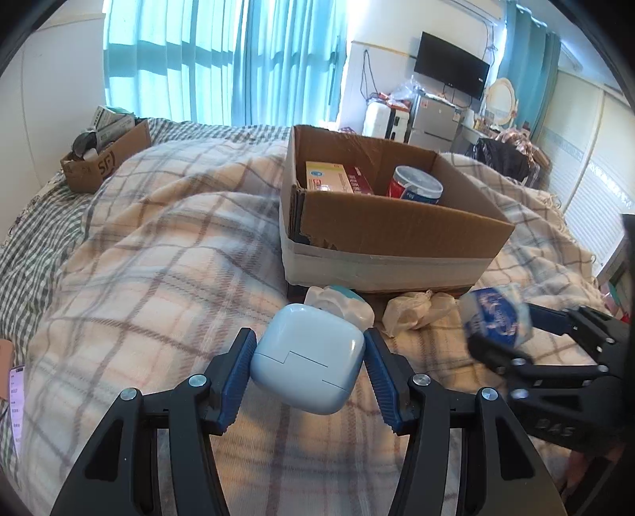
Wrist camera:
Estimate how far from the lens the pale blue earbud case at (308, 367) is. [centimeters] 9.5
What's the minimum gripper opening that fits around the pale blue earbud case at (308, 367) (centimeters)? 4.5
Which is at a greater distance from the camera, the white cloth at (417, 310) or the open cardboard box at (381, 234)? white cloth
